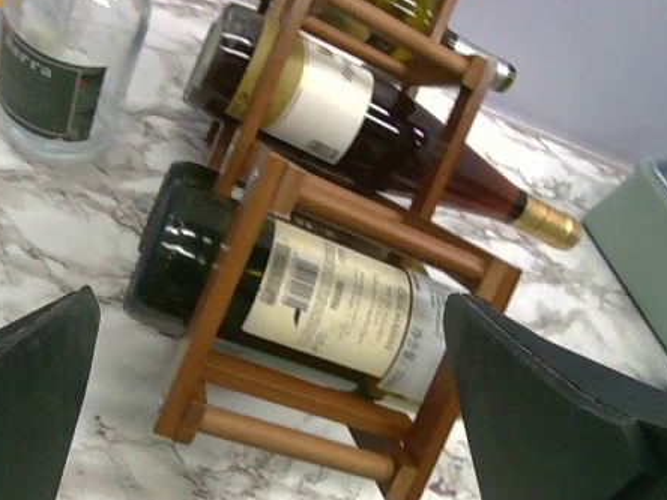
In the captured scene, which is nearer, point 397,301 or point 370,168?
point 397,301

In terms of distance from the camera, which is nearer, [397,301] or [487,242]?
[397,301]

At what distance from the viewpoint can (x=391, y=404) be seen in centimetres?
32.3

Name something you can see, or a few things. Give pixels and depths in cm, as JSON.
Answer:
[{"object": "rack", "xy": [263, 397], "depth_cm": 27.1}, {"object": "labelled bottle", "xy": [331, 299], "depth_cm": 28.3}]

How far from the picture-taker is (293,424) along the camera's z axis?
445 mm

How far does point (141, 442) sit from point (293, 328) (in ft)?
0.578

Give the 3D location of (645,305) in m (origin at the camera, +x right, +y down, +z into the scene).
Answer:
(0.374, 0.067, 0.732)

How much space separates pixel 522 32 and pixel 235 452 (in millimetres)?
606

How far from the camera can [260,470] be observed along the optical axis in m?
0.415

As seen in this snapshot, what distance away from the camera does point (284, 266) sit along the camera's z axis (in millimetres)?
276

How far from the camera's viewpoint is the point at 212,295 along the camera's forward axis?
235 mm

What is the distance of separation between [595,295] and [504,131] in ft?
0.809

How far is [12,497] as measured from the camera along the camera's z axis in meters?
0.103

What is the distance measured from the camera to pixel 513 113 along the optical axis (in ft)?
2.781

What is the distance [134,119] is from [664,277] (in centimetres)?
61.0

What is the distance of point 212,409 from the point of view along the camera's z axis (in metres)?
0.251

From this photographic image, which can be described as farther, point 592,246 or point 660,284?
point 592,246

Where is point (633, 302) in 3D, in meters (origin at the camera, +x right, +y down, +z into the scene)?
(0.369, 0.064, 0.749)
